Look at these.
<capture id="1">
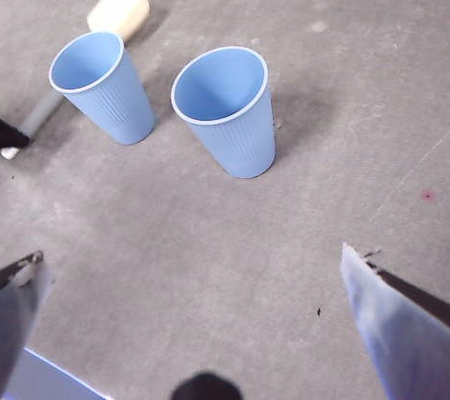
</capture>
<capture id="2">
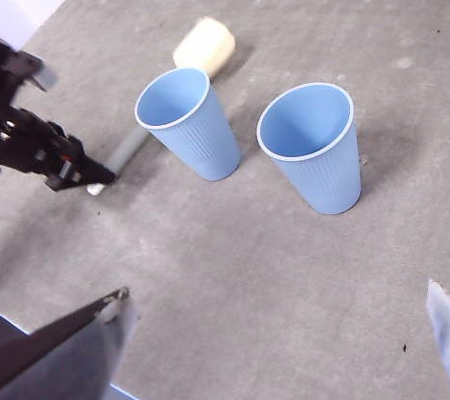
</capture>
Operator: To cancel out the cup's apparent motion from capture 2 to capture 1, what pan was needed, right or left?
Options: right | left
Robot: left
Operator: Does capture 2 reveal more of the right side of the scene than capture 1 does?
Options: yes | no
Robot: no
